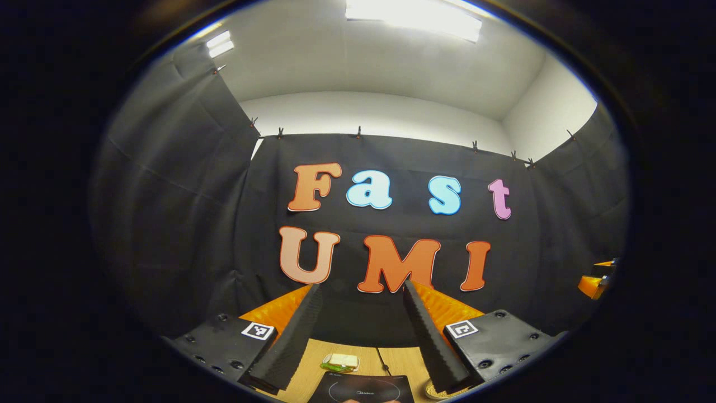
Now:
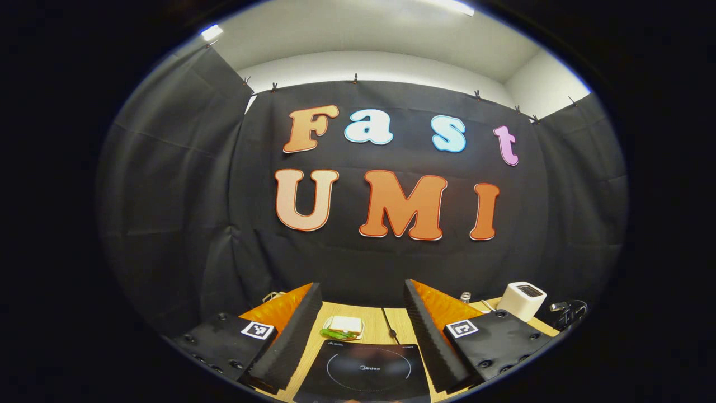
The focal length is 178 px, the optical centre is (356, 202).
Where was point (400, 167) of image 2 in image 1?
[398, 232]
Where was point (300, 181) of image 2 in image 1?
[303, 240]
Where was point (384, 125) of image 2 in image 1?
[384, 188]
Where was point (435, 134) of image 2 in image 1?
[432, 197]
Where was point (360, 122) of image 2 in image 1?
[362, 184]
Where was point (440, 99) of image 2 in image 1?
[439, 156]
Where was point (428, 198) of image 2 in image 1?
[422, 260]
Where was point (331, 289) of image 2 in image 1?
[330, 334]
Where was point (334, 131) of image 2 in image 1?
[336, 193]
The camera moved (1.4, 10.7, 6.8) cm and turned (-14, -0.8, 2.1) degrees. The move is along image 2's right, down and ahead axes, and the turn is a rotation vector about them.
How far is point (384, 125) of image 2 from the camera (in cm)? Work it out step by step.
Same point in image 1: (384, 188)
Lens distortion: too large to triangulate
Estimated depth ≈ 71.1 cm
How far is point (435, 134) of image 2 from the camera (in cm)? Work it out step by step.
Same point in image 1: (432, 197)
Lens distortion: too large to triangulate
Estimated depth ≈ 68.1 cm
